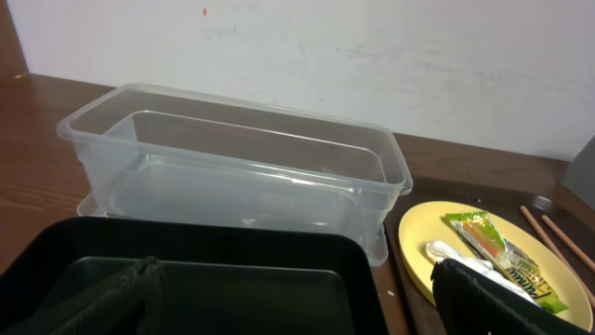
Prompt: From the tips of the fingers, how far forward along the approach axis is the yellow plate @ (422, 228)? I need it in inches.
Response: About 8.6 inches, forward only.

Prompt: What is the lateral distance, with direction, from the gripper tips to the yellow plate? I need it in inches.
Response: Close to 5.7 inches to the right.

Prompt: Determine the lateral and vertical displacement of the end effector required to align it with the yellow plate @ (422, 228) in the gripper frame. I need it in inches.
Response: It's 5.7 inches to the right and 5.9 inches down in the gripper's frame.

